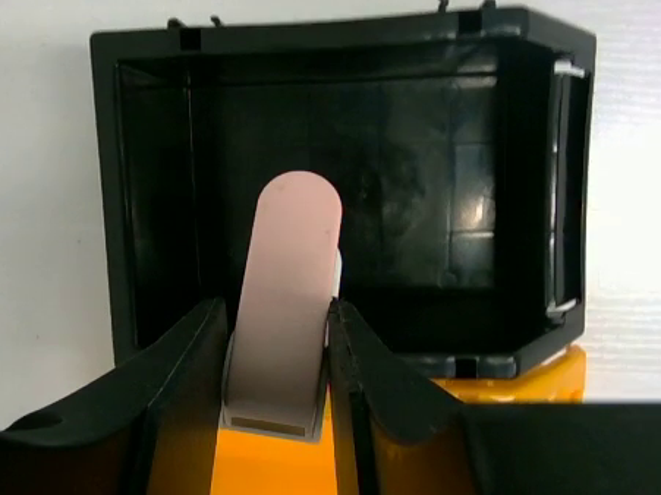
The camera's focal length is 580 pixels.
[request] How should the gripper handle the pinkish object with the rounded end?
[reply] Keep a steady, gentle grip on its sides so it does not slip or get crushed.
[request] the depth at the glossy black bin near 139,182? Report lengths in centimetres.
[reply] roughly 20.0 cm
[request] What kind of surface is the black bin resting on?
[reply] It is resting on a flat, whitish surface like a tabletop.
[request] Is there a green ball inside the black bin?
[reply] No, there is no green ball in the bin.
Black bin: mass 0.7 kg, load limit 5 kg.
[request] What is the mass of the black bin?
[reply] 0.7 kg
